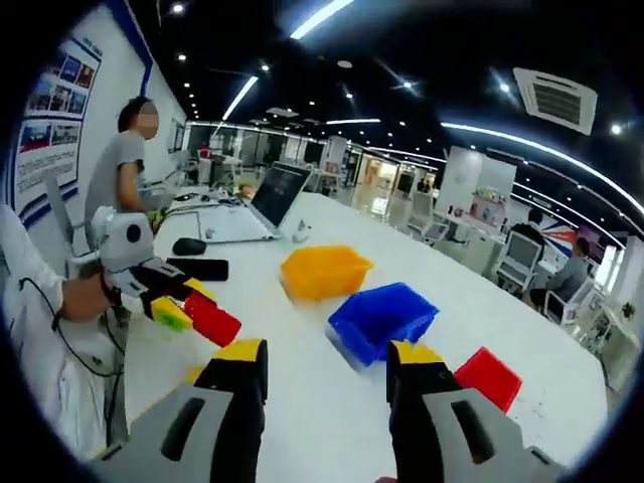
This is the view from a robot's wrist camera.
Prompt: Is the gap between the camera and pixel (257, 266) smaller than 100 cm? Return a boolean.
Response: true

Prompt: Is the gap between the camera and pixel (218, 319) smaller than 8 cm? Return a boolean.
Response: false

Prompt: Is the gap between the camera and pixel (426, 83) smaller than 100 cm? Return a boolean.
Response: false

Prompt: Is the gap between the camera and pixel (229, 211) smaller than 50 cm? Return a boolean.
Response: false

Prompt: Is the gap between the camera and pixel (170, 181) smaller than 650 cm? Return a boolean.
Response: true

